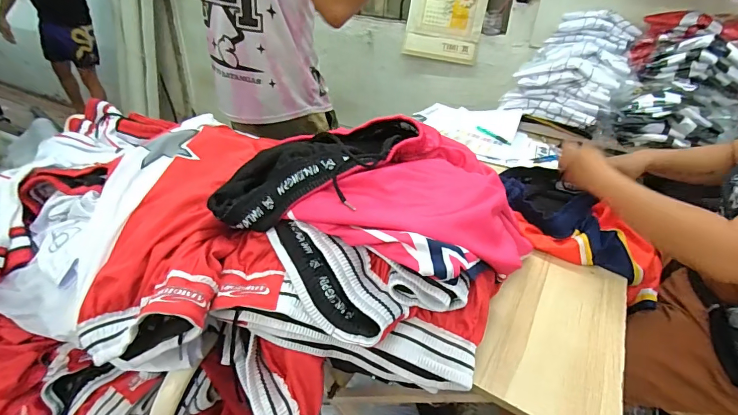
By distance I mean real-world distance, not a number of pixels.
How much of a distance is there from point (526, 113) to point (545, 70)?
12.7 cm

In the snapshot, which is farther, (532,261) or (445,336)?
(532,261)

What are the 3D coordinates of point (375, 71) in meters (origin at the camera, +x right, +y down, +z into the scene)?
(0.035, -0.679, 2.023)

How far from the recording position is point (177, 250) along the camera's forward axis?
45.3 cm

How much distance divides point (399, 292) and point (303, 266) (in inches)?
4.48

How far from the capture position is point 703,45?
1101mm

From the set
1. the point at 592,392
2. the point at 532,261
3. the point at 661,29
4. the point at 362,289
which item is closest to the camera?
the point at 362,289

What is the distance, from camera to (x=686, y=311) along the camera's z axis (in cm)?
70.6

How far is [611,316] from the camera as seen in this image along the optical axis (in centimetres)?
61.5

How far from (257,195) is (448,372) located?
306mm

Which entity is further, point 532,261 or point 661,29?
point 661,29

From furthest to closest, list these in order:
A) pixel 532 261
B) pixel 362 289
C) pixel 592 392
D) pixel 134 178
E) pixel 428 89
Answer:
pixel 428 89, pixel 532 261, pixel 134 178, pixel 592 392, pixel 362 289

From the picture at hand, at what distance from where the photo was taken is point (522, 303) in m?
0.615

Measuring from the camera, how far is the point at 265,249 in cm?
47.4

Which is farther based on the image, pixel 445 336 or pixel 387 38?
pixel 387 38

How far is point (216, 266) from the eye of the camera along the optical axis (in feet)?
1.492

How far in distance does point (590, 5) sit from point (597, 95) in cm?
59.6

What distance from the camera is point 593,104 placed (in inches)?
44.34

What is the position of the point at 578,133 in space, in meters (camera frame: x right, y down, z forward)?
(0.625, -0.219, 1.169)

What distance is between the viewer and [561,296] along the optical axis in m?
0.639

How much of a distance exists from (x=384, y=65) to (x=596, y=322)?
5.465 feet

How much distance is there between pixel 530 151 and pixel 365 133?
2.431 feet

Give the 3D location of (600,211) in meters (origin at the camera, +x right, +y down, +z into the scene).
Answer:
(0.470, 0.010, 0.784)
